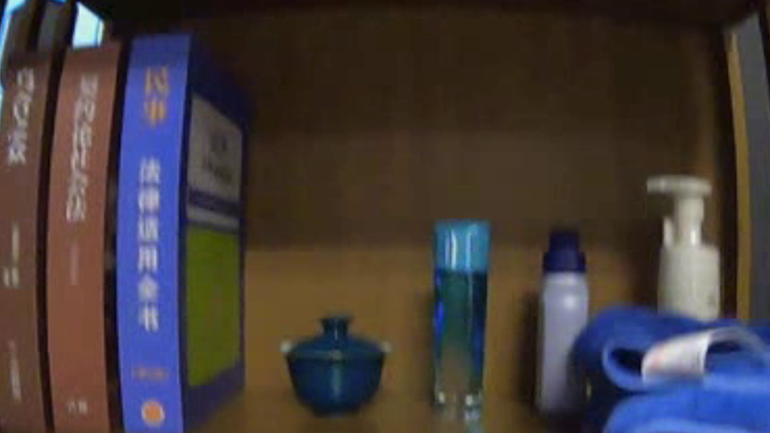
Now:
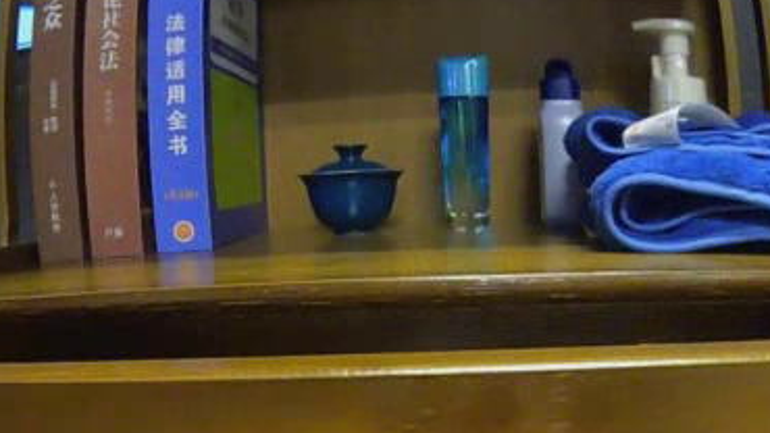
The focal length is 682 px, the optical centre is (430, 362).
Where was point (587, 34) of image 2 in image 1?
[595, 182]
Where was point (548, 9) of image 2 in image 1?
[554, 151]
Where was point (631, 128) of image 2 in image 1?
[651, 355]
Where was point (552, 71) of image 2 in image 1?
[557, 241]
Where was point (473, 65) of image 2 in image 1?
[473, 232]
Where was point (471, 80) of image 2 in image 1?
[470, 249]
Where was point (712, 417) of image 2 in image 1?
out of view
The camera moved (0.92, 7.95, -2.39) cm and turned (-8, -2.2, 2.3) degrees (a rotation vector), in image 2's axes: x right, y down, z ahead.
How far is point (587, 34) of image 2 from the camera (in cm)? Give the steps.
Same point in image 1: (595, 182)
Lens distortion: too large to triangulate
Depth by eye: about 50.4 cm
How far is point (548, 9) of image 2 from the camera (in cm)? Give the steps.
Same point in image 1: (554, 151)
Lens distortion: too large to triangulate
Depth by eye: about 49.8 cm
